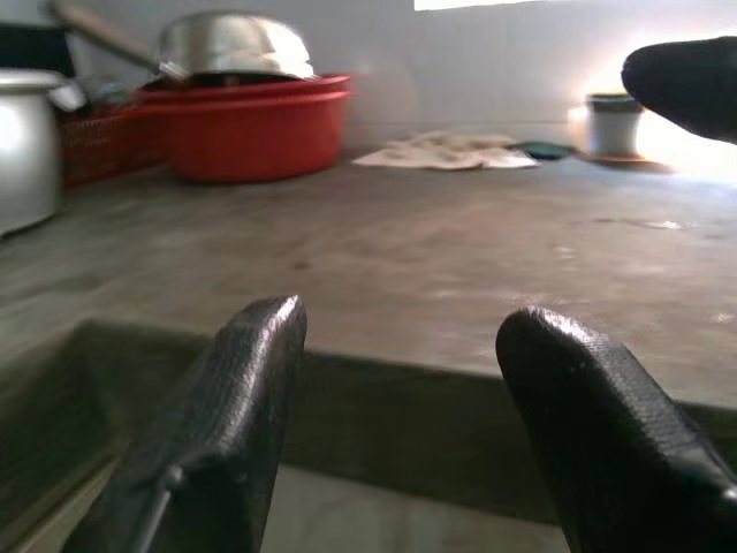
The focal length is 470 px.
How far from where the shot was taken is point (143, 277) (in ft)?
0.965

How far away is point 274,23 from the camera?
54.9 cm

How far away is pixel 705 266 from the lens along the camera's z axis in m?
0.268

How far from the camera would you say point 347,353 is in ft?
0.669

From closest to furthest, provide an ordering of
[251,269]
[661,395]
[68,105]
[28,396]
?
[661,395]
[28,396]
[251,269]
[68,105]

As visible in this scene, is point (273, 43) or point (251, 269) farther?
point (273, 43)

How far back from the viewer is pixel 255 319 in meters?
0.081

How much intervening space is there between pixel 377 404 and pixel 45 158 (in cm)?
38.5

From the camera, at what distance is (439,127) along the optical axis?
2.334 ft

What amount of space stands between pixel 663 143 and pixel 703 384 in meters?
0.473

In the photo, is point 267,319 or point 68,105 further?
point 68,105

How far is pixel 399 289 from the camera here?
258mm

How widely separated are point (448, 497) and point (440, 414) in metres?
0.048

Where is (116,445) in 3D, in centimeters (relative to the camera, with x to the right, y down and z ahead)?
(-15.2, 10.0, 27.2)

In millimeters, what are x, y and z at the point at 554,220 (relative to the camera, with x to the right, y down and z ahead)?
(140, -42, 363)

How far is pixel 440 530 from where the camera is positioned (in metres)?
0.240

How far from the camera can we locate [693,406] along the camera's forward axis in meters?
0.164

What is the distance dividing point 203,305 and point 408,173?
0.364m

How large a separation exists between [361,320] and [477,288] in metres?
0.070

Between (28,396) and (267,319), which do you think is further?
(28,396)

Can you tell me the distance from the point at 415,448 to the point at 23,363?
0.612ft

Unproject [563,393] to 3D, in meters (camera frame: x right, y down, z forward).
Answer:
(0.031, 0.019, 0.075)

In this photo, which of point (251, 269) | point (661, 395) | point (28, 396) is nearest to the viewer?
point (661, 395)
